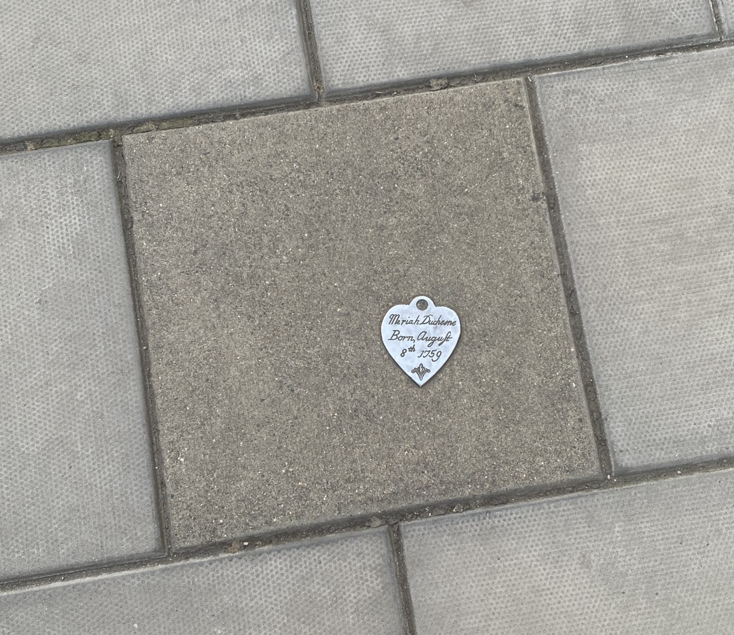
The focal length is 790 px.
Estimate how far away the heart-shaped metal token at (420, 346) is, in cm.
79.9
